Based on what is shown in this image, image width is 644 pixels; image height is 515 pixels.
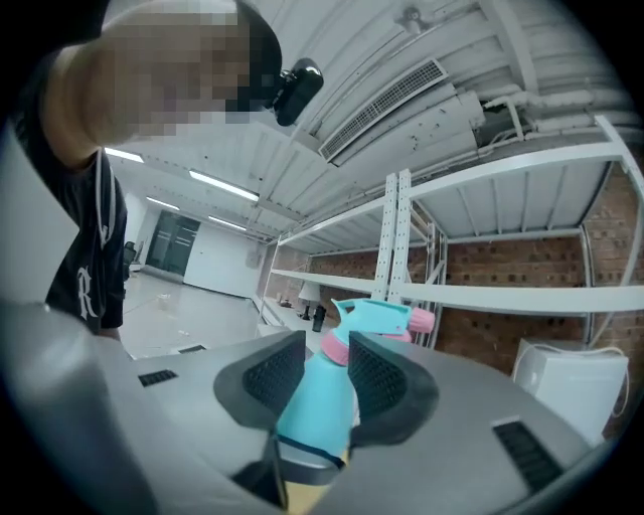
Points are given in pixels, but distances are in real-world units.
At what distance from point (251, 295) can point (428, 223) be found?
696.3cm

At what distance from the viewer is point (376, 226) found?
40.98 inches

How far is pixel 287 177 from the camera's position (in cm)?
232.2

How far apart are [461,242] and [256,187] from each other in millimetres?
3328

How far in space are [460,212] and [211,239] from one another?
23.899 ft

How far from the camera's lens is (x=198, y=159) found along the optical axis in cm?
196.8

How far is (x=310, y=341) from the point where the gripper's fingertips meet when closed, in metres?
0.945

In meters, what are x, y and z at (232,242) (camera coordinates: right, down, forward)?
(-3.982, -0.705, 5.919)

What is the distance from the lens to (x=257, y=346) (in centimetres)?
7.8

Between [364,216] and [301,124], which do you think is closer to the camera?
[364,216]

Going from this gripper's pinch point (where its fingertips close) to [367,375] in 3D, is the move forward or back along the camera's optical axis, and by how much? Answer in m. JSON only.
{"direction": "back", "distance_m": 0.024}

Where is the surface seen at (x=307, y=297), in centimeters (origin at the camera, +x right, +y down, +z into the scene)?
(-17.7, 36.8, 144.0)

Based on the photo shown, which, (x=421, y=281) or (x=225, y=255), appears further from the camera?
(x=225, y=255)

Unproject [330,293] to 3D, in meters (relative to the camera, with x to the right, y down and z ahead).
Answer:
(0.066, 0.457, 2.008)

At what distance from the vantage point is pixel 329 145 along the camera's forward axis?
1311 millimetres

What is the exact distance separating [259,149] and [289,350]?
2.472 metres

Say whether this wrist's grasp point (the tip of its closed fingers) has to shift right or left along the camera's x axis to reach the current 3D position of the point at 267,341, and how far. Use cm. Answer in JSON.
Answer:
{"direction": "left", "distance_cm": 3.0}

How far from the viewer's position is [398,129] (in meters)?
0.872

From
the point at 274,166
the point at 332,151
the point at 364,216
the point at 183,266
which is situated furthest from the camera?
the point at 183,266

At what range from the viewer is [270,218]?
4.397 m

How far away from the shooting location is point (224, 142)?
5.316 ft

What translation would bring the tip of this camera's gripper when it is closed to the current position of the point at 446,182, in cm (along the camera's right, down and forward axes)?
(48.0, -35.5, 35.9)

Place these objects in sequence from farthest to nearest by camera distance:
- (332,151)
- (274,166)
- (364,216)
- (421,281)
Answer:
(274,166)
(332,151)
(421,281)
(364,216)

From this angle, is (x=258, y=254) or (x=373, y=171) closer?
(x=373, y=171)

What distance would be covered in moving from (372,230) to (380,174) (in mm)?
746

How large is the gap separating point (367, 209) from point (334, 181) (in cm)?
168.1

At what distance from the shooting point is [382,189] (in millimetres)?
1519
